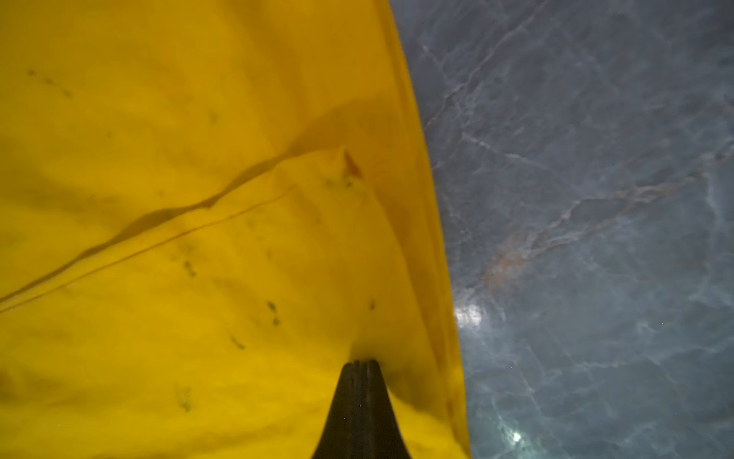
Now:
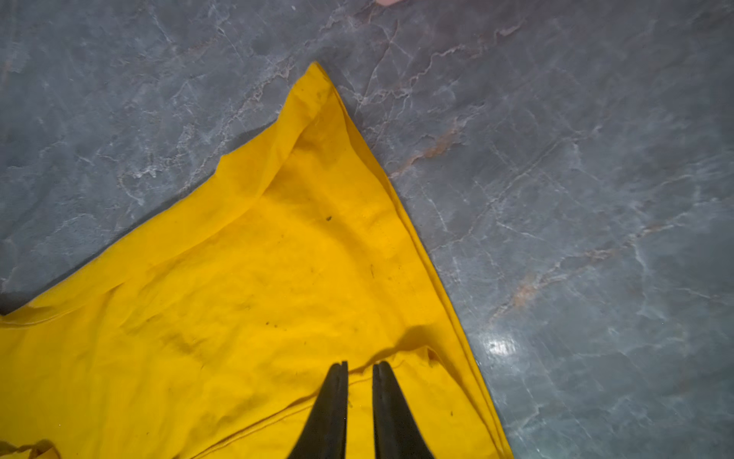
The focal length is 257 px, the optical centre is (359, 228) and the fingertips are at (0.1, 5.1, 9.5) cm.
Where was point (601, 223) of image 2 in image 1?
[655, 133]
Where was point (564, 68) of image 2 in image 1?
out of view
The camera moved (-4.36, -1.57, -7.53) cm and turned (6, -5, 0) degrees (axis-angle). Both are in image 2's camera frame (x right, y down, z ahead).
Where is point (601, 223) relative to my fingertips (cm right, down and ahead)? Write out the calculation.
Match in image 1: (655, 133)
Lens distortion: small
With the camera's turn undone = (655, 133) rotated by (-6, 5, 0) degrees = (701, 154)
Disparity in x = 701 − 601 = 100 px
Pixels from centre = 701 − 359 = 342 px
Depth = (focal length × move right − pixels from centre × move ahead) / disparity = (257 × (-4.36) − 342 × (-7.53)) / 100 = (-1120.52 − (-2575.26)) / 100 = 1454.74 / 100 = 14.5 cm
Right of the camera = (x − centre x) × depth / focal length = (601 − 359) × 14.5 / 257 = 13.7 cm
Down from the camera = (y − centre y) × depth / focal length = (223 − 228) × 14.5 / 257 = -0.3 cm
From the fingertips = (right, down, depth) − fingertips = (13.7, -0.3, 14.5) − (0.1, 5.1, 9.5) = (13.6, -5.4, 5.0) cm
Is that point where the fingertips would close? no
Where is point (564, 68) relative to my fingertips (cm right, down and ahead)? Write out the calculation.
Match in image 1: out of view, so can't triangulate
Depth ≈ 13.8 cm
Right of the camera ≈ 11.0 cm
Down from the camera ≈ -8.0 cm
From the fingertips = (right, down, depth) − fingertips = (11.0, -8.0, 13.8) − (0.1, 5.1, 9.5) = (10.9, -13.1, 4.3) cm
Is that point where the fingertips would close? no
